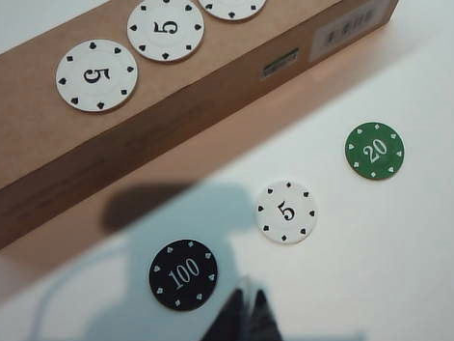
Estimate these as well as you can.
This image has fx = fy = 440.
[request] How far away from the fingertips is the chip? A rough figure will do. Write numbers in words.
[reply] two hundred four millimetres
[request] Current distance from fingertips to the rectangular box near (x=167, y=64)? A rough figure will do. Write numbers in words.
[reply] one hundred fifty-six millimetres
